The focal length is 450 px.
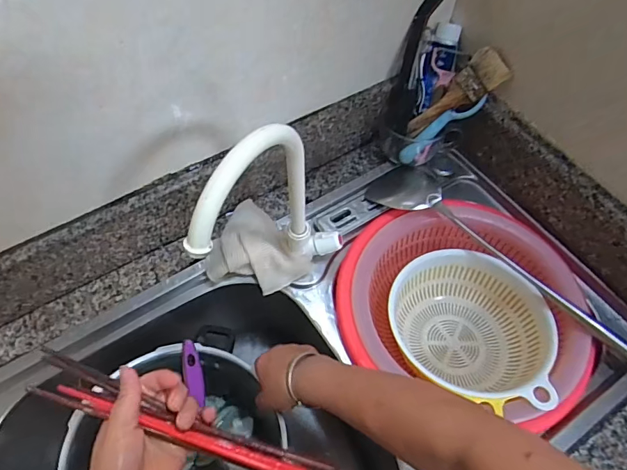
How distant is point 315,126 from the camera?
64.4 centimetres

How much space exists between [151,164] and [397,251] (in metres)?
0.367

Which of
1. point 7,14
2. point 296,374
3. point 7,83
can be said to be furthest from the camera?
point 296,374

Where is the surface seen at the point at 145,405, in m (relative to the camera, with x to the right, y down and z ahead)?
(-0.151, 0.154, 0.399)

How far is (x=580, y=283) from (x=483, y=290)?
0.401ft

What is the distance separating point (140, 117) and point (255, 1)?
17.0 cm

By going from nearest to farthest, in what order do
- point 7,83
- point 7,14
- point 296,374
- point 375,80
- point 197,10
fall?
point 7,14
point 7,83
point 197,10
point 296,374
point 375,80

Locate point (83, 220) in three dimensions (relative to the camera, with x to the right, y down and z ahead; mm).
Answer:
(-277, -17, 531)

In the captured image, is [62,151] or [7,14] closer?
[7,14]

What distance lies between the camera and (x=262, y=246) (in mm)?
603

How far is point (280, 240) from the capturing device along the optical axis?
0.615 m

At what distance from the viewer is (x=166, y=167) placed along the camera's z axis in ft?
1.840

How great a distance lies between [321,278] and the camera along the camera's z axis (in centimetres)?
62.5

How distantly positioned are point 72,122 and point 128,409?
10.89 inches

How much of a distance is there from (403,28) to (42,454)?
716 mm

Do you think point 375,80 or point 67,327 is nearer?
point 67,327

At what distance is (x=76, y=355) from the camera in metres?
0.542

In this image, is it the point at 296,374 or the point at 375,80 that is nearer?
the point at 296,374

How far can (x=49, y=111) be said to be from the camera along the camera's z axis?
41.1 cm

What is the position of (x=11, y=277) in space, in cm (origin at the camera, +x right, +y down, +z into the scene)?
(-35.2, 4.9, 51.3)

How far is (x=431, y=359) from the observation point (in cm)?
64.2

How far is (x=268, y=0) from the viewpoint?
1.521 ft

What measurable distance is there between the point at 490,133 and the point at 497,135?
0.048 feet
